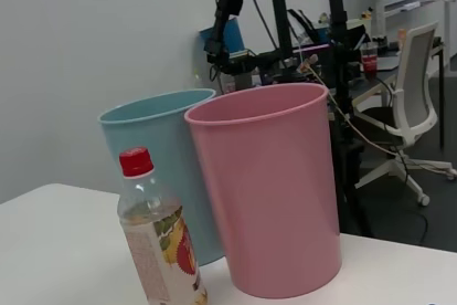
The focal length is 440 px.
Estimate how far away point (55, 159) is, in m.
1.65
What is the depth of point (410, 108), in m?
2.34
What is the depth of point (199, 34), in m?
2.13
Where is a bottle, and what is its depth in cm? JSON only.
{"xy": [161, 243], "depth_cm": 45.0}
